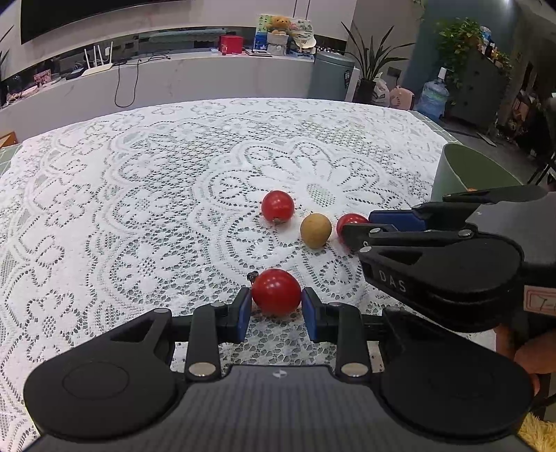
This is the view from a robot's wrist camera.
Relative to the green bowl at (x=464, y=168), tell me if the tan round fruit at (x=315, y=226) is right or left in the image.
left
Can you confirm whether the tan round fruit at (x=315, y=226) is narrower than 1 cm? Reply YES or NO.
NO
The grey bin at (x=333, y=69) won't move. To reach it, does the tan round fruit at (x=315, y=226) go up or down in the image?
up
When the grey bin at (x=333, y=69) is moved to the green bowl at (x=464, y=168), is the motion up or down in the image?
down
relative to the camera, is the green bowl at (x=464, y=168) farther or closer than the grey bin at (x=333, y=69)?
closer
